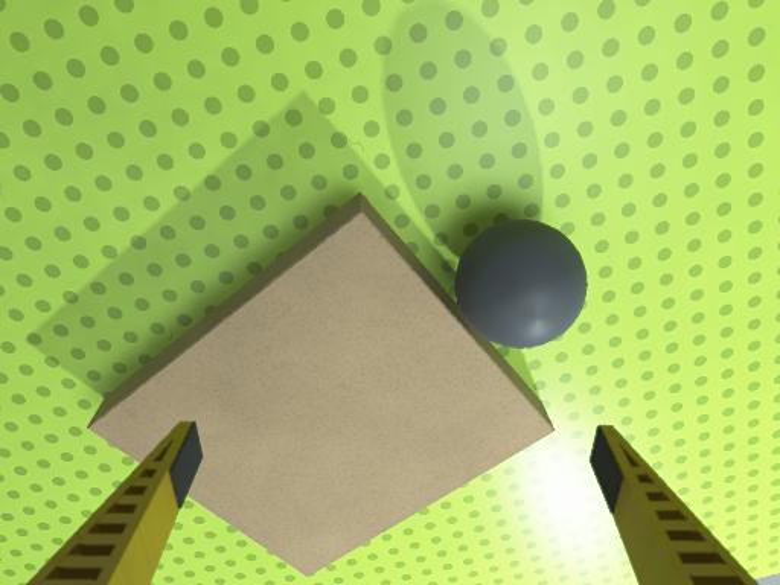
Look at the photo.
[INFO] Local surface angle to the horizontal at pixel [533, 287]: 25 degrees
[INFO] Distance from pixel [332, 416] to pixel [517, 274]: 4.8 in
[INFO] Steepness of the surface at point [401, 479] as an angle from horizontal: 0 degrees
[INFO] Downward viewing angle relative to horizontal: 61 degrees
